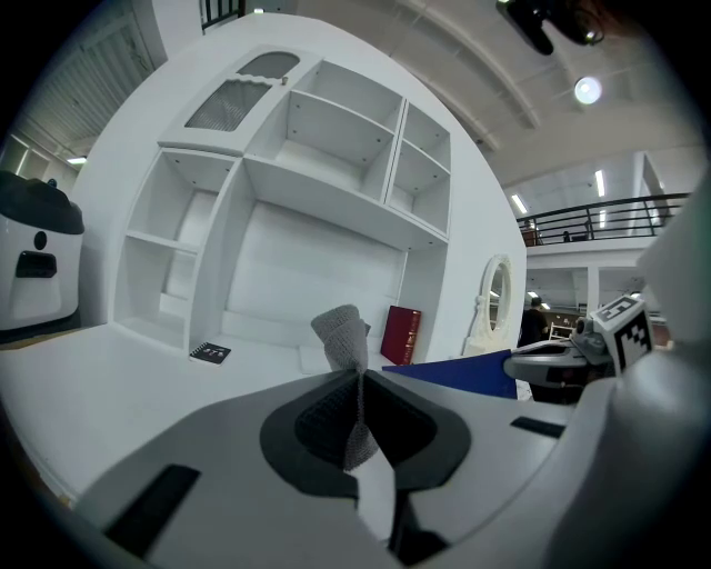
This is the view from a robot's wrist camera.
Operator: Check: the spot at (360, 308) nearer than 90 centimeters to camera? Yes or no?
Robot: yes
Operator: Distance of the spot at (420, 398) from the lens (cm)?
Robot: about 6.7 centimeters
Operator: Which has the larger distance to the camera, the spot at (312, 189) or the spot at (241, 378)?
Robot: the spot at (312, 189)
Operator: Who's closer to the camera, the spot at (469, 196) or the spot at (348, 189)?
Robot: the spot at (348, 189)
